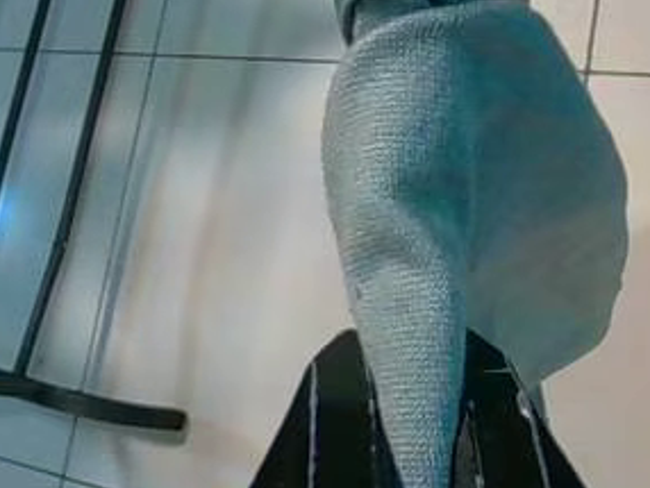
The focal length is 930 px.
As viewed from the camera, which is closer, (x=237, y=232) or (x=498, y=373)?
(x=498, y=373)

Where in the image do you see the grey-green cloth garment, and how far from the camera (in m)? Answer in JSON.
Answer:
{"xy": [469, 146], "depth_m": 0.093}

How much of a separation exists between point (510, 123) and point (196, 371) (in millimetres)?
947

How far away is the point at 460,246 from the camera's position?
0.292 ft

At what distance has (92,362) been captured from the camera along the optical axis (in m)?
1.071

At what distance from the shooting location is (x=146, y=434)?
102.8 cm

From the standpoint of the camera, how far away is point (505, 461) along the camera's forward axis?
0.077 m

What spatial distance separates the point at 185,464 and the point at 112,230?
11.54 inches

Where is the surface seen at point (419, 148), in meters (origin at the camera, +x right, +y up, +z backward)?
(0.009, 0.009, -0.088)

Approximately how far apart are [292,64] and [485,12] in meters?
0.994

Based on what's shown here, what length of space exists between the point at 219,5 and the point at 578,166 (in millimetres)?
1054

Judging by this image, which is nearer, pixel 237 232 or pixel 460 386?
pixel 460 386

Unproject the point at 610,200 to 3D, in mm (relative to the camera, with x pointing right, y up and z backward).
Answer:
(42, 6, -134)

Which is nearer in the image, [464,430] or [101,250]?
[464,430]

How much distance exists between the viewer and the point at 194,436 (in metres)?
1.009

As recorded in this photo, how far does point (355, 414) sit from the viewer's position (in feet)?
0.272

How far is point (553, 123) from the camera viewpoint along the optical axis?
0.369ft

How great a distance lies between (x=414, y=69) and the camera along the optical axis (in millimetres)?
90
